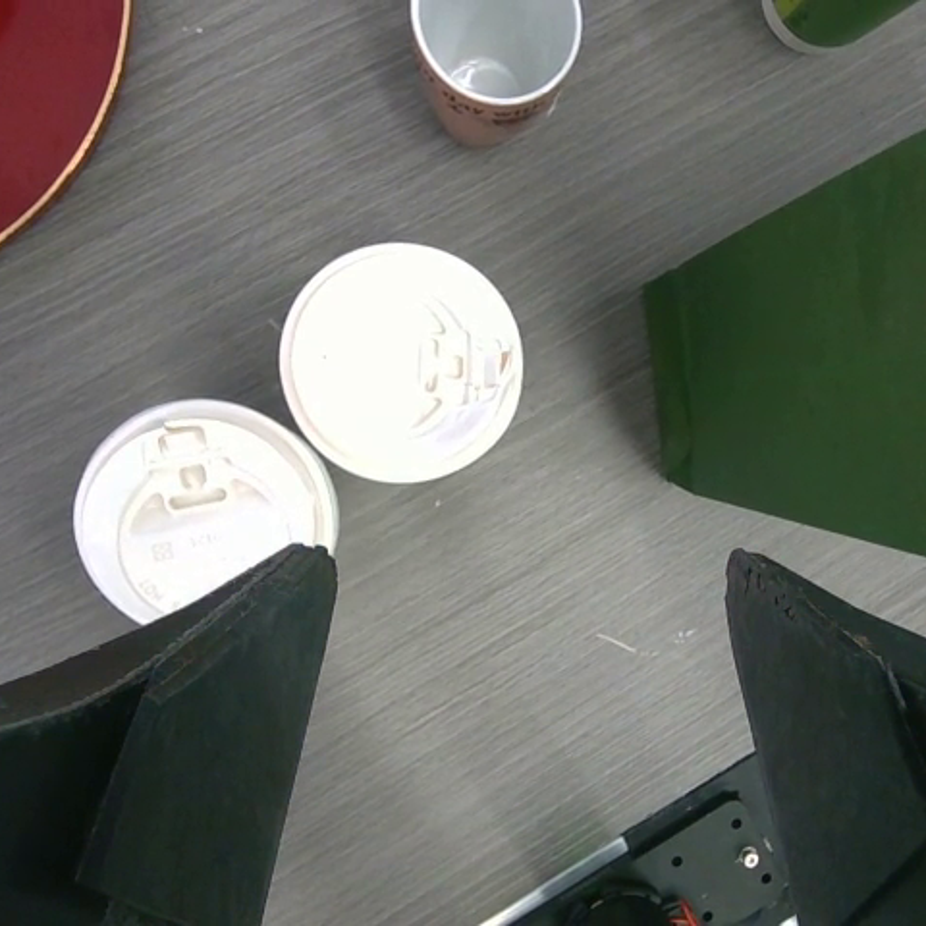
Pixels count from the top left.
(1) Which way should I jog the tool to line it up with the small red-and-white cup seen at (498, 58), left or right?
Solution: left
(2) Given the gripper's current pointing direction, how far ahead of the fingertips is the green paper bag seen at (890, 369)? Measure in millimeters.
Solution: 71 mm
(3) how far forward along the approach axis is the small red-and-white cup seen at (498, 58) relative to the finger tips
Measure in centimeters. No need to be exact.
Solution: 31 cm
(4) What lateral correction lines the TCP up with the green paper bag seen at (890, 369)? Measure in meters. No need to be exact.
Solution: right: 0.10 m
